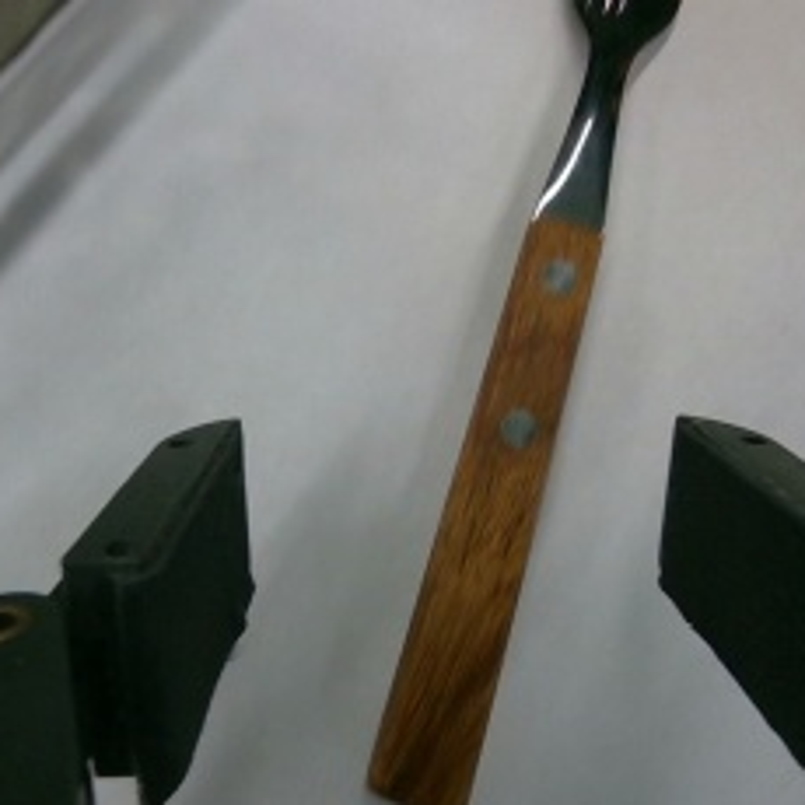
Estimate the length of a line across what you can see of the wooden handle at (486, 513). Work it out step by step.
Physical span ≈ 1.5 cm
Edge pixels: (444, 503), (533, 525)
Span in pixels = √((533 - 444)² + (525 - 503)²) = 92 px
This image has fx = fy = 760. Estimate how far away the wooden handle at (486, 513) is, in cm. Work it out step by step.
Depth = focal length · physical span / span in pixels = 760 · 1.5 / 92 = 12.4 cm
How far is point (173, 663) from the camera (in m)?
0.070
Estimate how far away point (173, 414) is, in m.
0.133
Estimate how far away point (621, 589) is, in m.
0.130
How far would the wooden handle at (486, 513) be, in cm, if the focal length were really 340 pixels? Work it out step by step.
Depth = focal length · physical span / span in pixels = 340 · 1.5 / 92 = 5.5 cm
